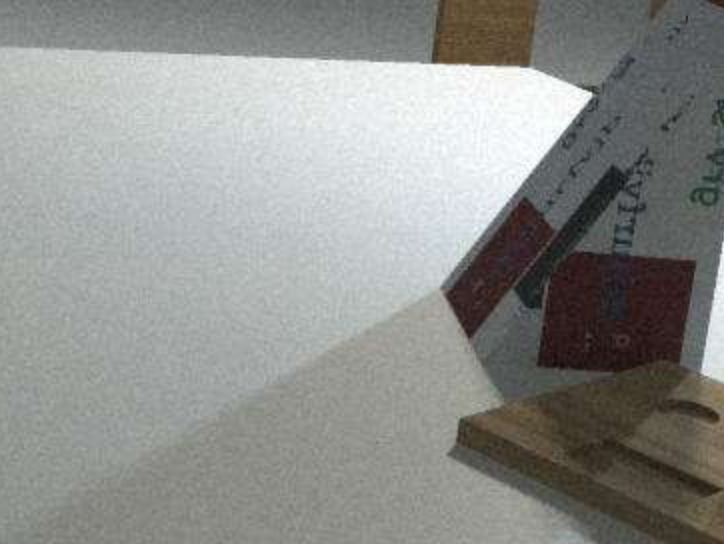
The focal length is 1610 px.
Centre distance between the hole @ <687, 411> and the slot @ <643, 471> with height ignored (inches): 2.8
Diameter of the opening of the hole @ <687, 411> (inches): 1.0
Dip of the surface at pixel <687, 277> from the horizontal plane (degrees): 90
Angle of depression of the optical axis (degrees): 17
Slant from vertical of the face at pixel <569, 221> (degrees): 31
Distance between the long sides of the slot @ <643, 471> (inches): 1.1
